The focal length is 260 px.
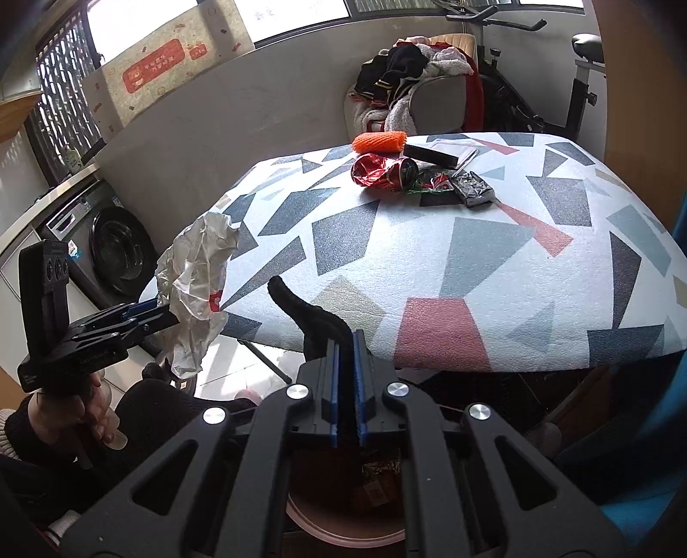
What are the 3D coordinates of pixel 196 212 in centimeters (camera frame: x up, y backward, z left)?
(36.0, -132.0, 84.3)

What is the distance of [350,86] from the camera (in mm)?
1115

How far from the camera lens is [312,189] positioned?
1.651 ft

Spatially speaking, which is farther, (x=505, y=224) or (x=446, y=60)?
(x=446, y=60)

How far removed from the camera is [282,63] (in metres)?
0.96

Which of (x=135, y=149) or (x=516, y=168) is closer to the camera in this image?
(x=516, y=168)

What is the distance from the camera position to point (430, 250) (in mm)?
287

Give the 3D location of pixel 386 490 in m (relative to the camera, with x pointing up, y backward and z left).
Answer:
(-0.391, -0.356, -0.077)

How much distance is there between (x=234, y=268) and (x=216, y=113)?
3.676 ft

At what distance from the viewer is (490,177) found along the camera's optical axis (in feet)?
1.19

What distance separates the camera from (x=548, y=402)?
468 mm

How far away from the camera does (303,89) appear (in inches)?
42.40

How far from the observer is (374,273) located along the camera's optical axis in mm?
289

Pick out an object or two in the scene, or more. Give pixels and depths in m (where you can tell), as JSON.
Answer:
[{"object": "limp black cloth", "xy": [309, 313]}, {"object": "crushed red can", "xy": [382, 172], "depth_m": 0.386}, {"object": "dark wrapper", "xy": [472, 189], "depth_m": 0.320}, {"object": "washing machine", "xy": [107, 253]}, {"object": "patterned table", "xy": [472, 258], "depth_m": 0.259}, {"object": "exercise bike", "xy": [577, 101]}]

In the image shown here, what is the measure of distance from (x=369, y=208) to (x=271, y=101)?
1.10 metres

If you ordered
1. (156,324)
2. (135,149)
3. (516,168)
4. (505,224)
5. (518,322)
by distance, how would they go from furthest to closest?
(135,149)
(516,168)
(505,224)
(518,322)
(156,324)

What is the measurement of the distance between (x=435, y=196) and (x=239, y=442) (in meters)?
0.38

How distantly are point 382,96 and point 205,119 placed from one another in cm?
86.2
